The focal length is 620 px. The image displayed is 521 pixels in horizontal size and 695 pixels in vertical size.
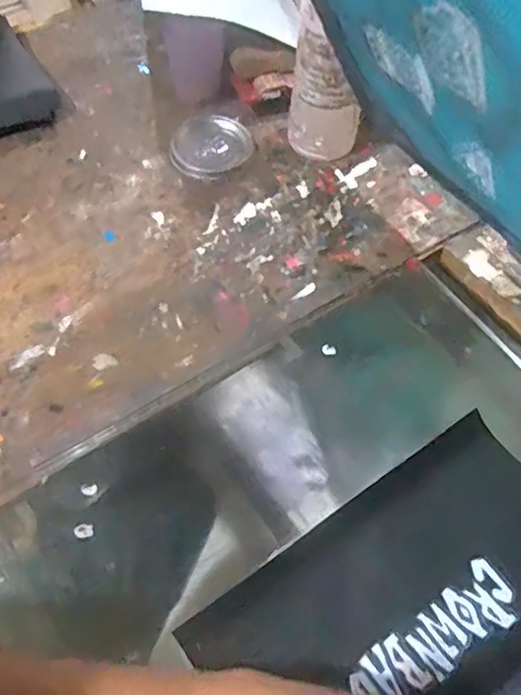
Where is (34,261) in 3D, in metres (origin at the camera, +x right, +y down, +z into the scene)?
(-0.233, -0.088, 0.648)

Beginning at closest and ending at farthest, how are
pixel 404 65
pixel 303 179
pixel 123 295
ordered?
1. pixel 404 65
2. pixel 123 295
3. pixel 303 179

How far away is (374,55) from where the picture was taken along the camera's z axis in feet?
1.592

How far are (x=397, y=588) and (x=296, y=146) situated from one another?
19.54 inches

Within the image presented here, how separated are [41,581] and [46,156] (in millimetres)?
484

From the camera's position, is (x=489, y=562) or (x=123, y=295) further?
(x=123, y=295)

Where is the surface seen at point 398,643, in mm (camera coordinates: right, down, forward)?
(106, 227, 473)

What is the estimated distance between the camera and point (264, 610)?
0.477 m

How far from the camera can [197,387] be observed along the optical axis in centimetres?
58.8

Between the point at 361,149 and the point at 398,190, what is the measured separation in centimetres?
6.9

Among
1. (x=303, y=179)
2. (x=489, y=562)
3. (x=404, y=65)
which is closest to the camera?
(x=404, y=65)

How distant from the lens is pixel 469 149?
472 millimetres

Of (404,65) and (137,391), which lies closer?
(404,65)

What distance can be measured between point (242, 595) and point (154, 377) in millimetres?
212

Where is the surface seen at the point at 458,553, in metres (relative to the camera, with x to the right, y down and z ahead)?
(0.163, 0.170, 0.511)

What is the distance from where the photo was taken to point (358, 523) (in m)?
0.511

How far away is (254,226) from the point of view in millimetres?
684

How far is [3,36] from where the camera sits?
0.872 metres

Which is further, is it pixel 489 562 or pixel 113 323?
pixel 113 323

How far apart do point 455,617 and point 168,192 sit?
0.515 m

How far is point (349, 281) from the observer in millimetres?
652

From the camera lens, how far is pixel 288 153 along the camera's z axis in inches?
29.43

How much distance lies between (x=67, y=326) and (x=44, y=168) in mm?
233
